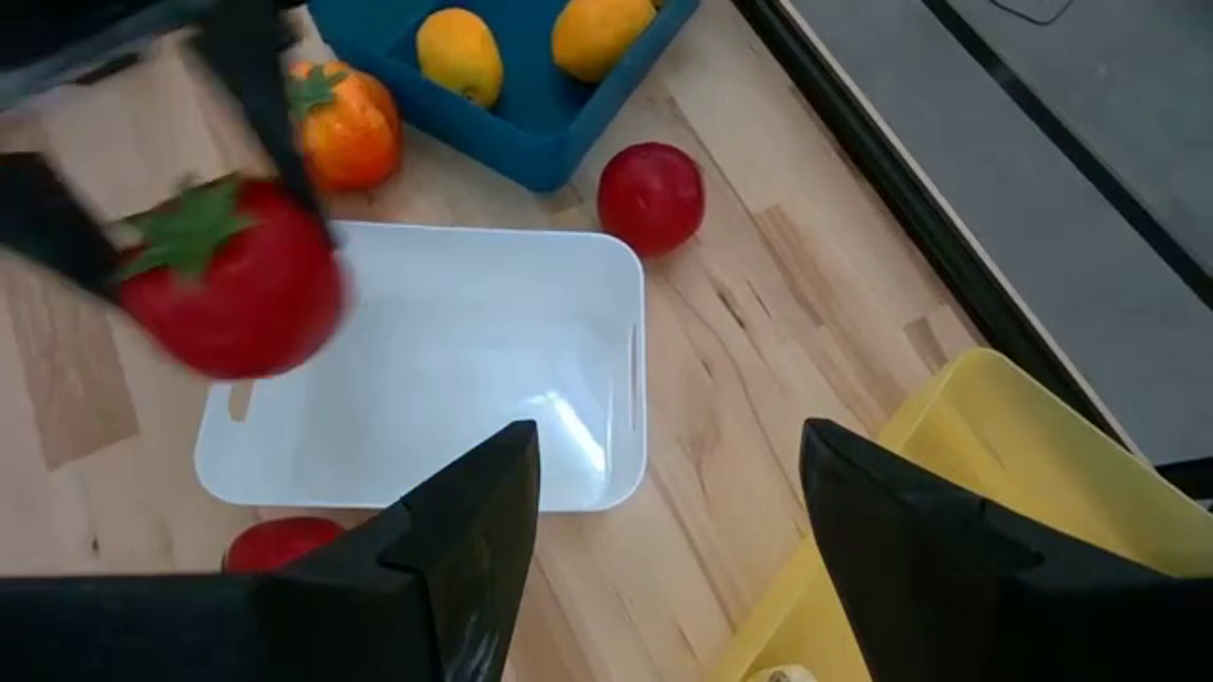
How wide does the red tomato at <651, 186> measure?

2.5 in.

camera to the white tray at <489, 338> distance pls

14.8 in.

